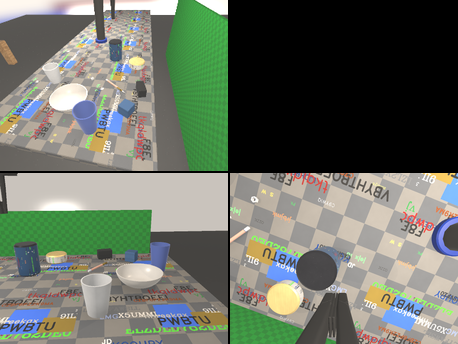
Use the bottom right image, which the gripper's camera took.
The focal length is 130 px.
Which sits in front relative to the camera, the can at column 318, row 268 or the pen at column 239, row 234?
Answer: the can
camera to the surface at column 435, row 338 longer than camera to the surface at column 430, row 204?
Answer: yes
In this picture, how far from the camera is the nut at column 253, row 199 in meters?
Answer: 0.312 metres
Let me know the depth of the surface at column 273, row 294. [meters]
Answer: 0.317 metres
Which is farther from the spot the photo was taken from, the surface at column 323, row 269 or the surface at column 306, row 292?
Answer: the surface at column 306, row 292
